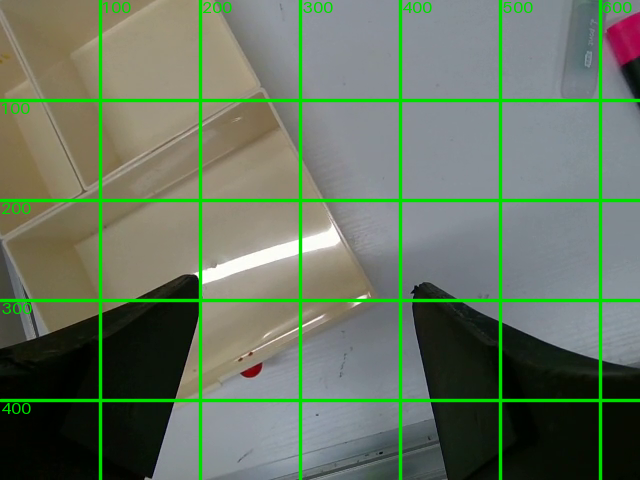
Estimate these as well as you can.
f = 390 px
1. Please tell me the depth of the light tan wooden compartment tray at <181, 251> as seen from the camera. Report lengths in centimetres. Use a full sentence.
The distance between the lens and the light tan wooden compartment tray at <181, 251> is 34.3 cm.
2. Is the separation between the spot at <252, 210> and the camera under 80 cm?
yes
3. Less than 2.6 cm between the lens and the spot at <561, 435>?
no
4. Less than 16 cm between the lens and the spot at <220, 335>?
no
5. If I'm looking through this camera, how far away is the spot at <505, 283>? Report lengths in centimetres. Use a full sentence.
The distance between the lens and the spot at <505, 283> is 31.6 cm.
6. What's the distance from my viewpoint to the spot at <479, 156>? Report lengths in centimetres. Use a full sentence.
The spot at <479, 156> appears at a camera distance of 32.2 cm.
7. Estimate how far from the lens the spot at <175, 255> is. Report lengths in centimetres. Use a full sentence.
The distance from the camera to the spot at <175, 255> comes out to 34.3 cm.
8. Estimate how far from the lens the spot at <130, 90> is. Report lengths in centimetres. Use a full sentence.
The estimated depth of the spot at <130, 90> from the camera is 35.3 cm.
